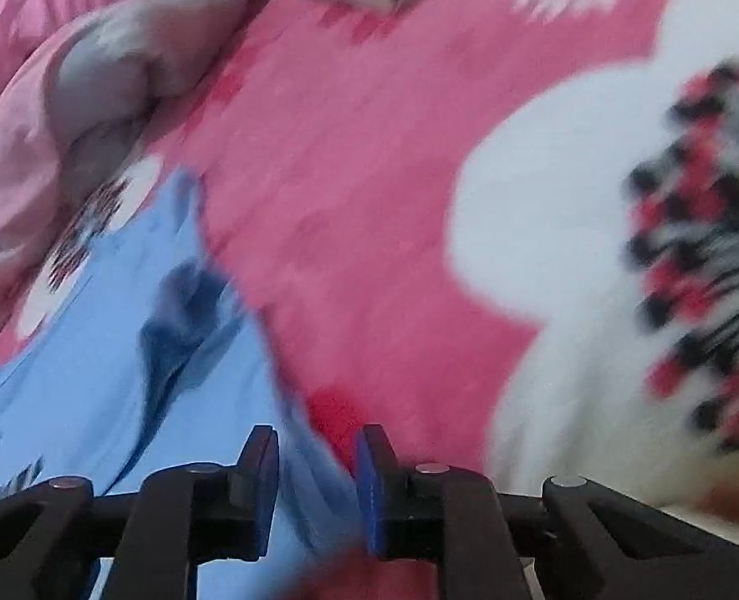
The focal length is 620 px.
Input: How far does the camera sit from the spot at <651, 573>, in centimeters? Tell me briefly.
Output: The spot at <651, 573> lies at roughly 6.3 centimeters from the camera.
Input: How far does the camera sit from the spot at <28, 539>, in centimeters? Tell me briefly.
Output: The spot at <28, 539> lies at roughly 6.6 centimeters from the camera.
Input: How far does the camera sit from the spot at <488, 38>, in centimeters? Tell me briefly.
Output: The spot at <488, 38> lies at roughly 27.2 centimeters from the camera.
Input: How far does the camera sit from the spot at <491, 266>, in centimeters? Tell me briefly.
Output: The spot at <491, 266> lies at roughly 19.3 centimeters from the camera.
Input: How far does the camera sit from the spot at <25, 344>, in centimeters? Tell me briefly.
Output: The spot at <25, 344> lies at roughly 52.7 centimeters from the camera.
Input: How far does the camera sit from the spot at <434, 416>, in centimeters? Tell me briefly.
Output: The spot at <434, 416> lies at roughly 17.7 centimeters from the camera.
